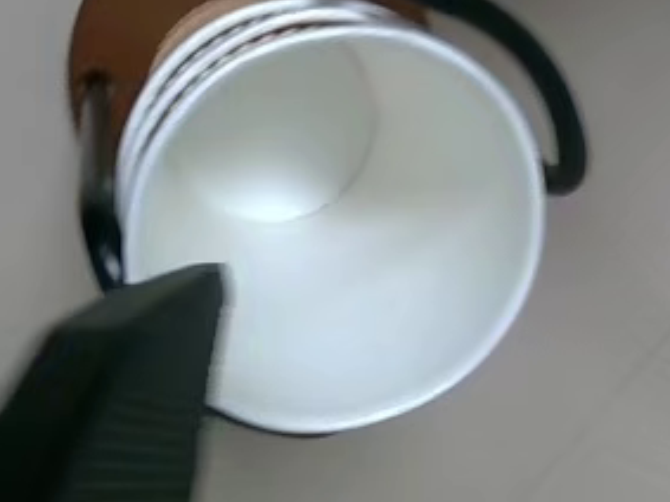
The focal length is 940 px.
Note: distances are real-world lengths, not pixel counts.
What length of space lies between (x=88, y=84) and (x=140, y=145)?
0.100 m

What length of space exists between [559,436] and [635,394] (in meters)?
0.035

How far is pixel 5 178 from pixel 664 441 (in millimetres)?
270

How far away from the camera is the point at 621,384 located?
36.4 centimetres

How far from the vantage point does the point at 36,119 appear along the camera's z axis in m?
0.273

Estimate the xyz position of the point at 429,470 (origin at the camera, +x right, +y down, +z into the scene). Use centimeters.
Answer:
(3.6, 8.1, 35.0)

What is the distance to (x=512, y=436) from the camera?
356 millimetres

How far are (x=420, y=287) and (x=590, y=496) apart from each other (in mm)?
207

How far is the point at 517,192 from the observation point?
0.631ft

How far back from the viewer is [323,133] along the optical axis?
24.5cm

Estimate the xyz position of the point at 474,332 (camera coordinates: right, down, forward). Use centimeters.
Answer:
(3.0, 1.7, 19.6)

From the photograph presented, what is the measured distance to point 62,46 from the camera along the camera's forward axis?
265 mm

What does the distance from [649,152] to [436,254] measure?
0.156 metres

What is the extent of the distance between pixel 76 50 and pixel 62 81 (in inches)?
0.42

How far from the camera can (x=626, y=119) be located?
32.5 cm

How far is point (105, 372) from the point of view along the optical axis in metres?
0.074

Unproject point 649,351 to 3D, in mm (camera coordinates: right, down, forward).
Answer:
(125, 40, 363)

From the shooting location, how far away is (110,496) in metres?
0.074
